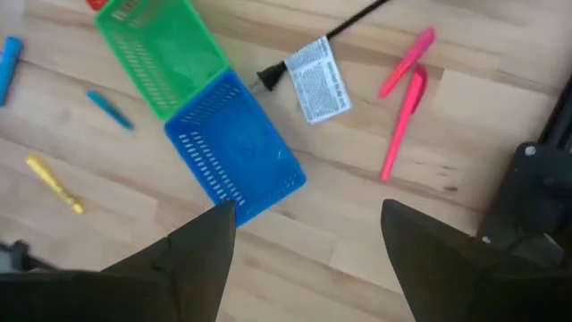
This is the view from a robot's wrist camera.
If the robot picked up the white printed tag, would it need to carry it left or right to reach the pink marker at (425, 38)?
right
Quick check: if the gripper pushes 0.6 m straight ahead, do the fingertips go beyond the white printed tag? True or false?
true
Direction in the image for moving the blue marker at (98, 98) to the pink marker at (425, 38)? Answer up or down.
up
Toward which side of the image, left or right, must the blue marker at (98, 98) move to be horizontally centred?
right
Should the gripper move down or up in the image to line up with the white printed tag?
up
